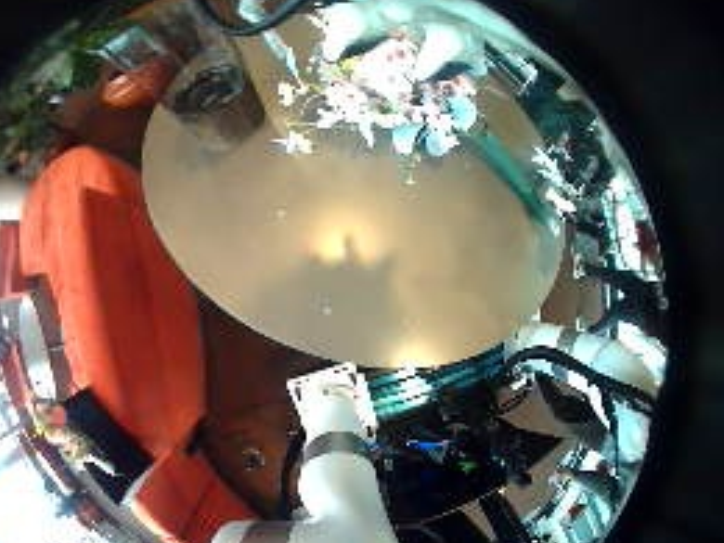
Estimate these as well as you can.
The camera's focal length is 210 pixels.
- closer to viewer point <160, 207> vs point <419, 382>: point <160, 207>
- closer to viewer point <193, 324> vs point <316, 430>: point <316, 430>
- closer to viewer point <243, 463> vs point <210, 185>: point <210, 185>
- depth of point <474, 332>: 13 inches
